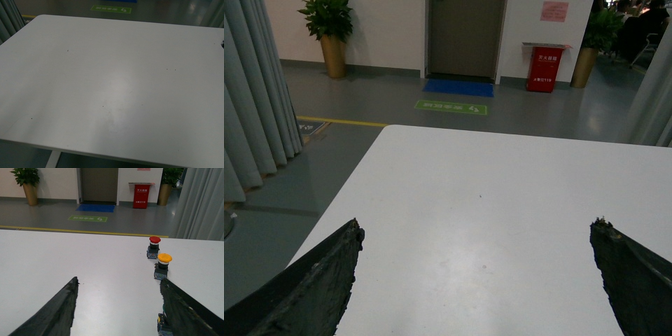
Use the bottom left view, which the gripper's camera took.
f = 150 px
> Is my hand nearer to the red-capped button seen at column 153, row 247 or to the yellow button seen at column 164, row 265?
the yellow button
